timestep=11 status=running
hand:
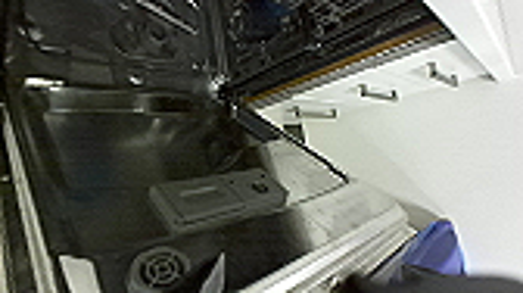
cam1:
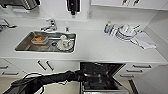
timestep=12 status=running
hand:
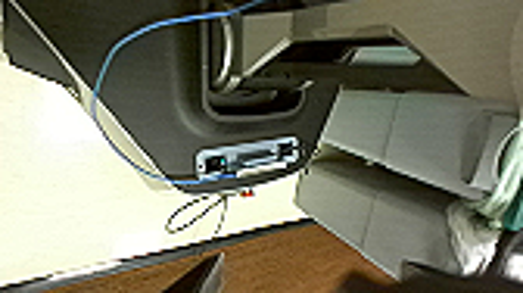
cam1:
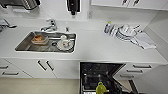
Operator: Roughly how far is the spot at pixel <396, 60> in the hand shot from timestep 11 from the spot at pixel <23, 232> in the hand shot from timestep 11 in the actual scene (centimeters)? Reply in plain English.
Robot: Estimated: 66.2 cm.
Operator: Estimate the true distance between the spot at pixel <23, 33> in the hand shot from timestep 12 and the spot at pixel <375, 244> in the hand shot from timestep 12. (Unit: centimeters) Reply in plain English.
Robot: Close to 92.9 cm.
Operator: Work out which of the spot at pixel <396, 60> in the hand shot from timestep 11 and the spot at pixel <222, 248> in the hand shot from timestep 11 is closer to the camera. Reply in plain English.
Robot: Closer: the spot at pixel <222, 248> in the hand shot from timestep 11
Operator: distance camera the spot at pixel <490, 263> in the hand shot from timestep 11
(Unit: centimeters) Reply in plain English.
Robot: About 86.1 cm from the camera.
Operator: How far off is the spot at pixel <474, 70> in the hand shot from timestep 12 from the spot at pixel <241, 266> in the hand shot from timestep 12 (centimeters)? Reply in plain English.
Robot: 104.7 cm
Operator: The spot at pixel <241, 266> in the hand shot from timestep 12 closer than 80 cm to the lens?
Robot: no
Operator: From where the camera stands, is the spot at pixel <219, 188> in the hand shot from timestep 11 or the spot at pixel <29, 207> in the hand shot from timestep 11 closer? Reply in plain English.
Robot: It's the spot at pixel <29, 207> in the hand shot from timestep 11.
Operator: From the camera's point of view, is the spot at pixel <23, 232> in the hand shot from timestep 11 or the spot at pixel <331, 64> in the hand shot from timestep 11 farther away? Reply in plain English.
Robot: Looks like the spot at pixel <331, 64> in the hand shot from timestep 11.
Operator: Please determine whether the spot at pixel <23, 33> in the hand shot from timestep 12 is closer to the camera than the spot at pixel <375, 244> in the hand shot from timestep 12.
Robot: yes
